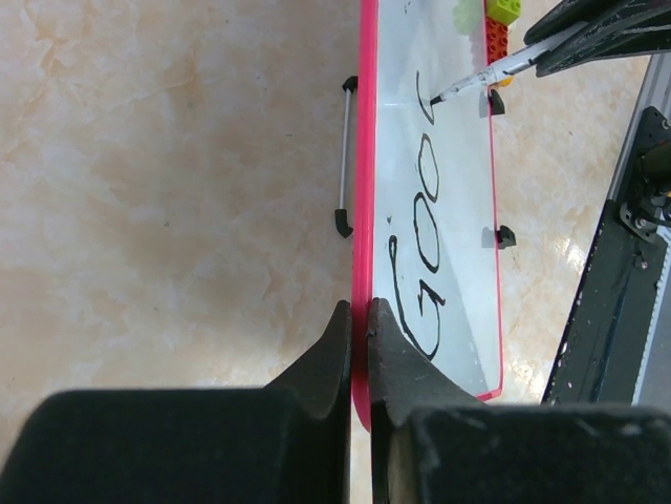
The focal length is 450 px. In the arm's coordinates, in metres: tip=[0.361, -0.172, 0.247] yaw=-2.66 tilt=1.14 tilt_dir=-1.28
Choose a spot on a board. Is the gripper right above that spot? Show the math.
Board: at (426, 251)
Going straight down, the gripper lands at: (252, 337)
Offset right in the picture ≈ 0.048 m
Offset up in the picture ≈ 0.033 m
Picture right, in the arm's axes = (cos(yaw), sin(yaw)) = (cos(-2.66), sin(-2.66)) = (-0.886, -0.463)
Picture up, in the arm's axes = (-sin(yaw), cos(yaw)) = (0.463, -0.886)
Move = offset right * picture right + offset up * picture up = 0.048 * (-0.886, -0.463) + 0.033 * (0.463, -0.886) = (-0.027, -0.051) m
New position = tip + move = (0.361, -0.172) + (-0.027, -0.051) = (0.334, -0.223) m
Length of the move = sqrt((-0.027)^2 + (-0.051)^2) = 0.058 m
Lined up (within 0.02 m)? 0.058 >= 0.02, so no
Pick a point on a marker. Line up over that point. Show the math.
Marker: at (515, 62)
Going straight down, the gripper lands at: (252, 337)
Offset right in the picture ≈ 0.088 m
Offset up in the picture ≈ 0.129 m
Picture right, in the arm's axes = (cos(yaw), sin(yaw)) = (cos(-2.66), sin(-2.66)) = (-0.886, -0.463)
Picture up, in the arm's axes = (-sin(yaw), cos(yaw)) = (0.463, -0.886)
Move = offset right * picture right + offset up * picture up = 0.088 * (-0.886, -0.463) + 0.129 * (0.463, -0.886) = (-0.018, -0.155) m
New position = tip + move = (0.361, -0.172) + (-0.018, -0.155) = (0.343, -0.327) m
Length of the move = sqrt((-0.018)^2 + (-0.155)^2) = 0.156 m
Lined up to begin with (within 0.02 m)? 0.156 >= 0.02, so no
